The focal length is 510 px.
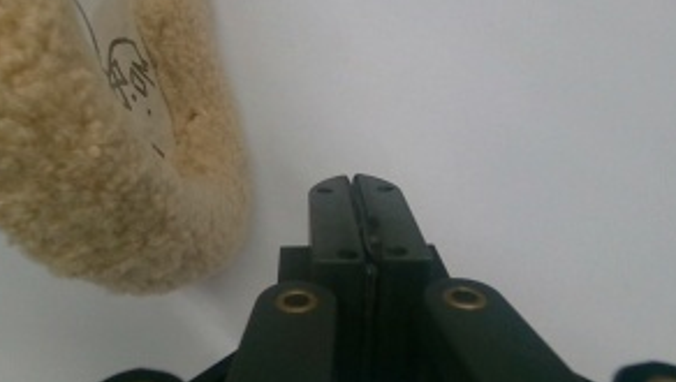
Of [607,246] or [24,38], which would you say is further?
[607,246]

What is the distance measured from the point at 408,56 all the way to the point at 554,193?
0.279 feet

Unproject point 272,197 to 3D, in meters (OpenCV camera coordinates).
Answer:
(-0.025, 0.003, 0.189)

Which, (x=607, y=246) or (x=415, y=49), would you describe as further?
(x=415, y=49)

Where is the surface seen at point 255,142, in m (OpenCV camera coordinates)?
(-0.033, -0.019, 0.199)

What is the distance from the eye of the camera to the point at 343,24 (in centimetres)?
23.3

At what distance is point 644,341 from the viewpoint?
0.18 meters

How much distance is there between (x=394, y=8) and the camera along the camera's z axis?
0.791ft

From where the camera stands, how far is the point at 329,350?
0.206ft

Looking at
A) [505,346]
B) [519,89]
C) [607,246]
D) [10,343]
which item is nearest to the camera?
[505,346]

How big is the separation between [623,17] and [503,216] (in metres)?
0.14

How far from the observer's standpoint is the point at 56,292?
0.538 feet

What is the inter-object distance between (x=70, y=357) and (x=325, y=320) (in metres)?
0.12

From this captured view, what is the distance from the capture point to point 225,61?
21.6cm

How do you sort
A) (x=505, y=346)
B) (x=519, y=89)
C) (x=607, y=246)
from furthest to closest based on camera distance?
(x=519, y=89), (x=607, y=246), (x=505, y=346)

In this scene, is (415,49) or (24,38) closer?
(24,38)

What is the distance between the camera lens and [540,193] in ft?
0.67

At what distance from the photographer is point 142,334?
0.16 meters

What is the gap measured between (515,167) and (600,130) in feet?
0.15

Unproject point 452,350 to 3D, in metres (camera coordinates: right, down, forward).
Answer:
(0.014, 0.020, 0.064)

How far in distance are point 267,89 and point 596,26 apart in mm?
164

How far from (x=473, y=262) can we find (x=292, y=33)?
12.7cm

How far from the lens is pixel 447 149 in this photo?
0.681 ft
